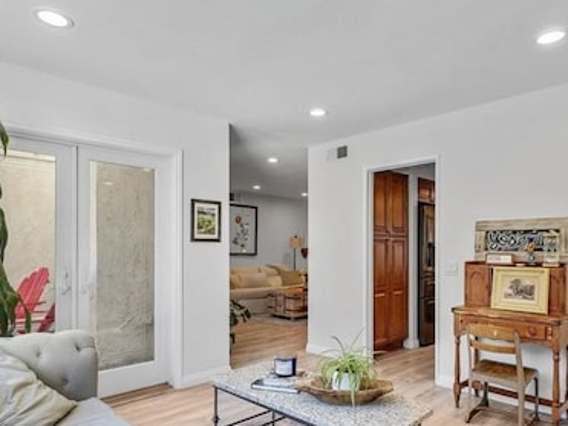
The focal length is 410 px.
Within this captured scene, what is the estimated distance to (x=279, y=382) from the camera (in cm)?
226

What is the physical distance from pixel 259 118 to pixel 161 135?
925mm

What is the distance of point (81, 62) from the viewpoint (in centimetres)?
299

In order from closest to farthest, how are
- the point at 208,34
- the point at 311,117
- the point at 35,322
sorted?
the point at 208,34
the point at 35,322
the point at 311,117

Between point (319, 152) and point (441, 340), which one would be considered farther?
point (319, 152)

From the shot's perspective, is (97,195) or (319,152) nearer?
(97,195)

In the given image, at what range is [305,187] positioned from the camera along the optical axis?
845cm

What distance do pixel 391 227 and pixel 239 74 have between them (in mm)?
2667

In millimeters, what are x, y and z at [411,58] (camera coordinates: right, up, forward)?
(843, 1000, 2742)

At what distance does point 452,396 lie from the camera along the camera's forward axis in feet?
10.9

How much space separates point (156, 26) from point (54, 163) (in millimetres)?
1528

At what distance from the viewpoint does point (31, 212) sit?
3.25 meters

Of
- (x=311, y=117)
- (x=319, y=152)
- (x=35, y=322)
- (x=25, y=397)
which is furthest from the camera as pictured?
(x=319, y=152)

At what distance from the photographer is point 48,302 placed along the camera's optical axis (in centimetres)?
326

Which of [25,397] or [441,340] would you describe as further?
[441,340]

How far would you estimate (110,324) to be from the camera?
3.56m

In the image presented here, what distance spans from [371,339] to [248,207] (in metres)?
5.21

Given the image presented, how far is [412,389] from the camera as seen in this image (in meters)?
3.50

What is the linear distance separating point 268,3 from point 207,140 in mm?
2023

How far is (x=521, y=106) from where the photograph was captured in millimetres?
3276

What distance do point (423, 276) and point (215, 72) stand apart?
3.76 metres

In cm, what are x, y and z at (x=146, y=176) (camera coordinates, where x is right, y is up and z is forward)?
(-123, 31, 384)

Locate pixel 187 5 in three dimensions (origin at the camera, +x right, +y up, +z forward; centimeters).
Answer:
(-49, 106, 226)
